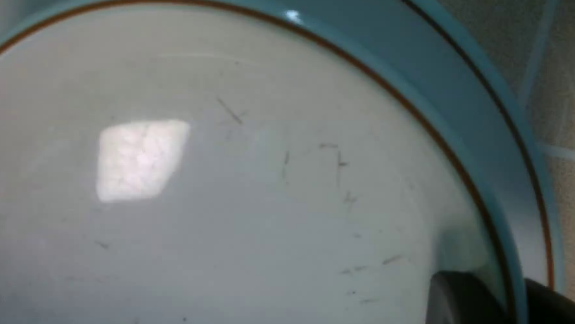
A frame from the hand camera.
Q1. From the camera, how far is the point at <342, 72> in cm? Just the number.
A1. 13.9

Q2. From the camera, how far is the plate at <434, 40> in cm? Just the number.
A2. 14.8

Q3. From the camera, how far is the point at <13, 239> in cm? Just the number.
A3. 15.3

